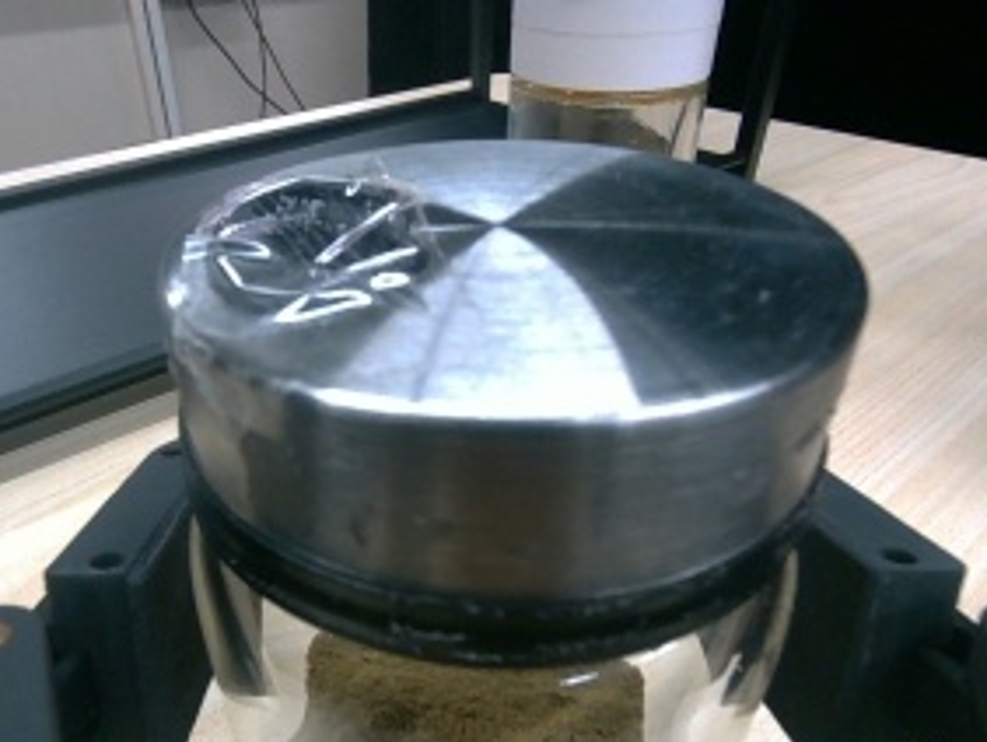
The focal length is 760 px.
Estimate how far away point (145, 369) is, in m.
0.219
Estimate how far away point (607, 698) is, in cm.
6.2
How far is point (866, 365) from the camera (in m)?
0.237
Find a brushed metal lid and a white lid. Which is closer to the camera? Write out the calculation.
Brushed metal lid: pixel (512, 337), depth ≈ 5.8 cm
White lid: pixel (593, 43), depth ≈ 18.9 cm
Comparison: 5.8 < 18.9
Closer: brushed metal lid
